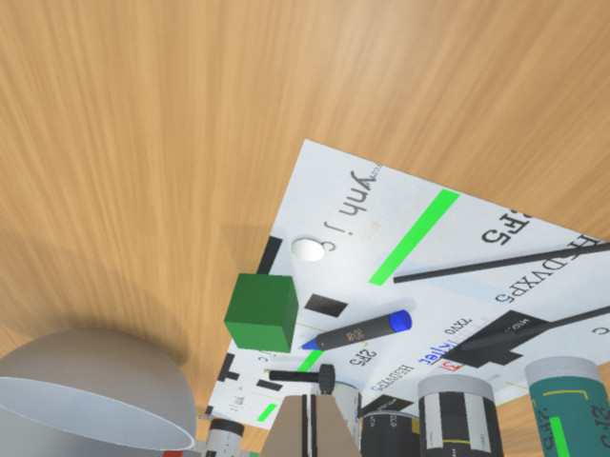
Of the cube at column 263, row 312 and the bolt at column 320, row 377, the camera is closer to the cube.
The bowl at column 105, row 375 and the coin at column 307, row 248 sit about 20 centimetres from each other.
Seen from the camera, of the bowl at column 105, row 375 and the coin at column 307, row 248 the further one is the bowl.
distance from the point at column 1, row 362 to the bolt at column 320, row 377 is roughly 26 centimetres
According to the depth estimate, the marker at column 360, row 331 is 28 centimetres from the camera.
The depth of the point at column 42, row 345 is 32 centimetres.
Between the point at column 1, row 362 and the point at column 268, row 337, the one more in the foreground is the point at column 268, row 337.
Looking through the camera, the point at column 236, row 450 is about 54 centimetres away.
